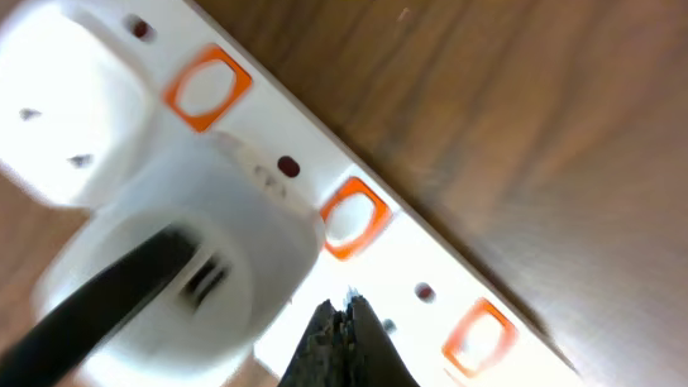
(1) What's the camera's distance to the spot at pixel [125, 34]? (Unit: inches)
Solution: Its depth is about 4.2 in.
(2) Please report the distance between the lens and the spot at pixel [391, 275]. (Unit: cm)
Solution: Roughly 12.1 cm.
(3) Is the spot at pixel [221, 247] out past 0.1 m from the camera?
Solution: no
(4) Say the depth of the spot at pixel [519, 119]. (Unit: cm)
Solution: The camera is 13.1 cm from the spot at pixel [519, 119].
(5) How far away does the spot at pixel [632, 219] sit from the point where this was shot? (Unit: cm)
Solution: Estimated at 13.8 cm.
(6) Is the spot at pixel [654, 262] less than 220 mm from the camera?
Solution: yes
